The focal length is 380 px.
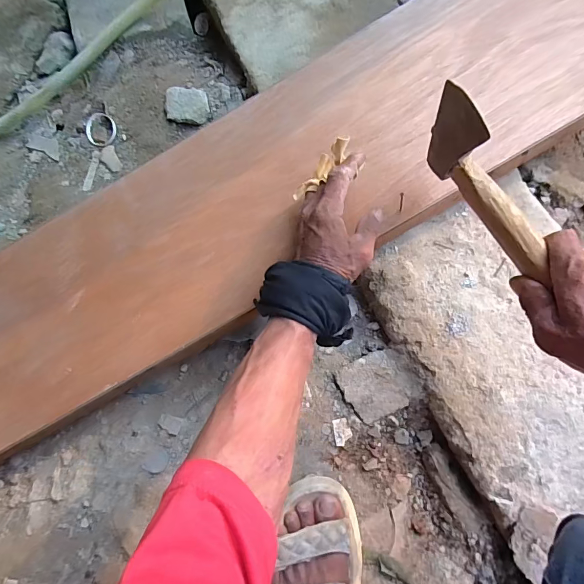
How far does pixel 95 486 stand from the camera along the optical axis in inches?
20.58

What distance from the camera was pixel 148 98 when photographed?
65.2 cm

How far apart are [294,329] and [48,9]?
810 mm

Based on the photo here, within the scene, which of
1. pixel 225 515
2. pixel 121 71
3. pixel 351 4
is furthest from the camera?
pixel 121 71

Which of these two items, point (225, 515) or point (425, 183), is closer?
point (225, 515)

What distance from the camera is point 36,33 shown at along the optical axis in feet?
2.31

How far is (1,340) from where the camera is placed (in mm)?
503

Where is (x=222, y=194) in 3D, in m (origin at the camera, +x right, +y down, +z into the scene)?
(-0.087, -0.122, 0.478)

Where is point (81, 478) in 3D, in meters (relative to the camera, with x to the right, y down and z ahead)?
(-0.290, 0.257, 0.529)

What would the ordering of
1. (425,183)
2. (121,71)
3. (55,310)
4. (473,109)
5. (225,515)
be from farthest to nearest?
(121,71) > (55,310) > (425,183) > (473,109) > (225,515)

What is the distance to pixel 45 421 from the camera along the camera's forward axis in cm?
45.8

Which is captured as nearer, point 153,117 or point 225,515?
point 225,515

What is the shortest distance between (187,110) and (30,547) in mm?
671

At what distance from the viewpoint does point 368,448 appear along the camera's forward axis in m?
0.49

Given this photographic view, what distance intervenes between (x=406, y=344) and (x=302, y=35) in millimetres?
484

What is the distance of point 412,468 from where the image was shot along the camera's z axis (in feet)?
1.60

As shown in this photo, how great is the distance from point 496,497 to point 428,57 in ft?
1.74

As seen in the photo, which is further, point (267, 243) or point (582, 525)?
point (267, 243)

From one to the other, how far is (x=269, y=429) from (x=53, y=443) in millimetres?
431

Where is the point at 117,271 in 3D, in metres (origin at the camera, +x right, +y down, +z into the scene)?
(-0.220, -0.026, 0.484)

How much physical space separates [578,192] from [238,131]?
0.47 m

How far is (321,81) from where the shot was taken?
491mm

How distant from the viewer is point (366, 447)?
49.3 centimetres
